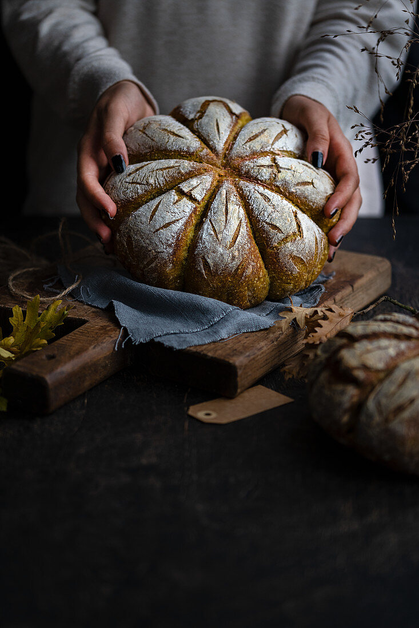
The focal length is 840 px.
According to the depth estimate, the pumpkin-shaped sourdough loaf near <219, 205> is 87.1 cm from the camera.
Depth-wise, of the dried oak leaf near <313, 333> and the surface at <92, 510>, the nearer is the surface at <92, 510>.
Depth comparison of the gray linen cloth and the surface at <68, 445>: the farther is the gray linen cloth.
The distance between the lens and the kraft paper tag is 79.0 cm.
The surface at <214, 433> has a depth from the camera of 75.3 cm.
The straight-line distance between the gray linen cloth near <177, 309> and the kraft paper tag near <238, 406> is 13.4 cm.
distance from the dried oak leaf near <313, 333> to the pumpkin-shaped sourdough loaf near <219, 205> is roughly 16.3 cm
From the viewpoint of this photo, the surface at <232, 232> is 86.5 cm away.
